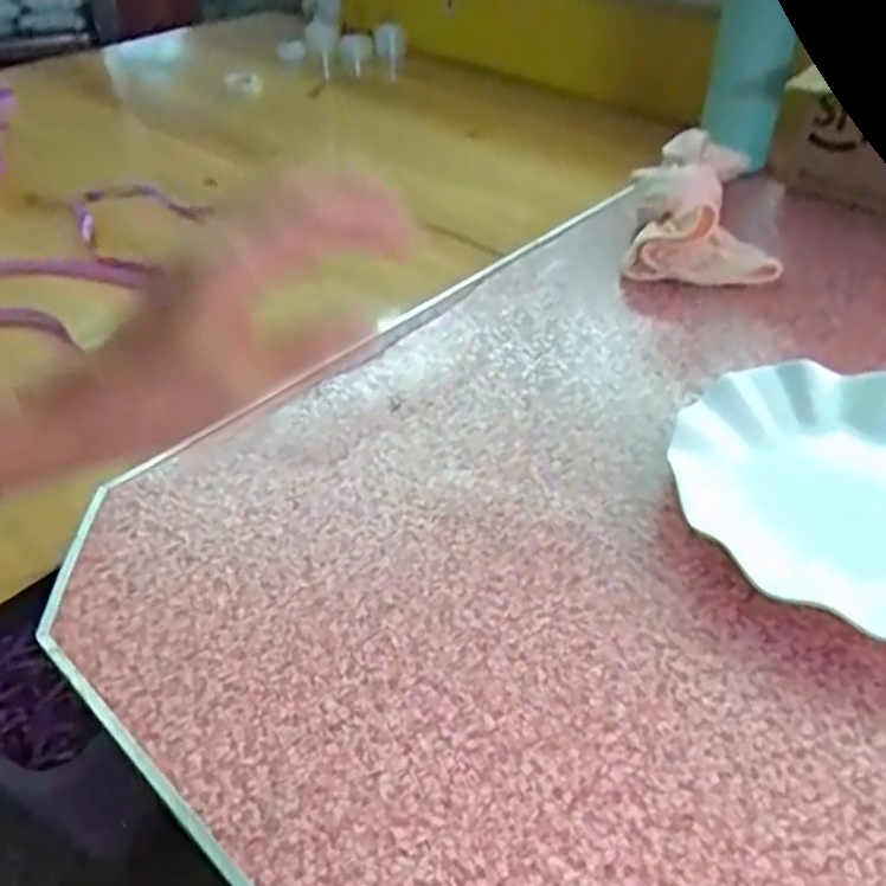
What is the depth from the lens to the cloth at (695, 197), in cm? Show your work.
Opposite edges: (622, 267), (783, 267)
True size across the view ≈ 12.4 cm
Size in pixels = 783 - 622 = 161 px
Focal length ≈ 800 px
Depth = focal length * true size / size in pixels = 800 * 12.4 / 161 = 61.6 cm
